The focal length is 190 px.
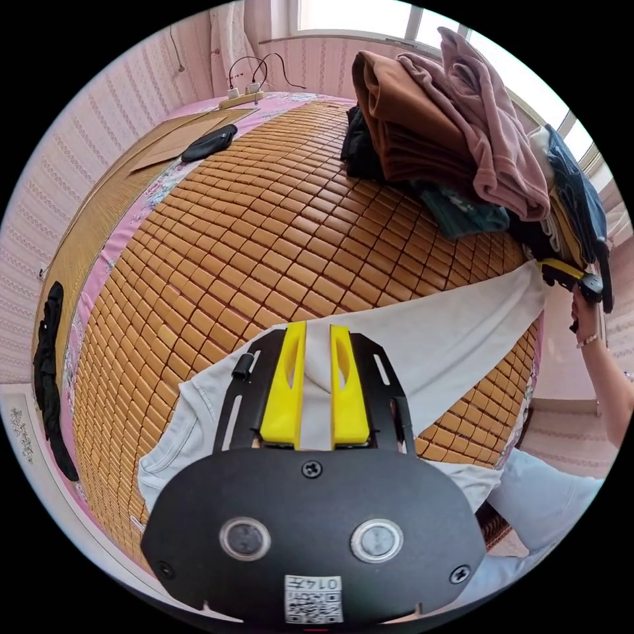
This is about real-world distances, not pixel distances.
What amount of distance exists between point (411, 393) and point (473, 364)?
12.5 centimetres

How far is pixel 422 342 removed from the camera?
0.770 ft

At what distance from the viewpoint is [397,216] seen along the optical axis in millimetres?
275

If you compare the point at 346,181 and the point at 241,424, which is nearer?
the point at 241,424

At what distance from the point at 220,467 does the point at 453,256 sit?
38.3 centimetres

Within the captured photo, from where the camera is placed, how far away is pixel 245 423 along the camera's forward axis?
62 millimetres

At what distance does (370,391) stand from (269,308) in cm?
19.4

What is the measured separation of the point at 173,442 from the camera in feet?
0.639

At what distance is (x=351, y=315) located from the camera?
0.239 meters

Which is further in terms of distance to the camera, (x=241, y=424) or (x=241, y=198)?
(x=241, y=198)

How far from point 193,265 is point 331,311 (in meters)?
0.234

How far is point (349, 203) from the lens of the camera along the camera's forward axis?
0.905 ft

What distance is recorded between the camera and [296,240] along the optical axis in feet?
0.852

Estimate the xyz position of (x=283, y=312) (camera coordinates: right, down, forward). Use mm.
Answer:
(-49, -16, 240)

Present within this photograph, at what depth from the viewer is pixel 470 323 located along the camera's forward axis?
24.1 centimetres

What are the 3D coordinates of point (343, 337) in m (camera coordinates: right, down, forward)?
(0.013, 0.008, 0.108)

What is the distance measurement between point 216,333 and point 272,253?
0.452ft

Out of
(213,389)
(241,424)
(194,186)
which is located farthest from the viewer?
(194,186)

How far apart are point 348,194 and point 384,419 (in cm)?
34.2

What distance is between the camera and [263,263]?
254mm

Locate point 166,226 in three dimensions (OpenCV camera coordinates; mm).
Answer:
(-314, -196, 266)

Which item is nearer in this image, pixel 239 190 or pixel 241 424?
pixel 241 424

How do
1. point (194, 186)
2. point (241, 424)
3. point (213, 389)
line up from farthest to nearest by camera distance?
1. point (194, 186)
2. point (213, 389)
3. point (241, 424)
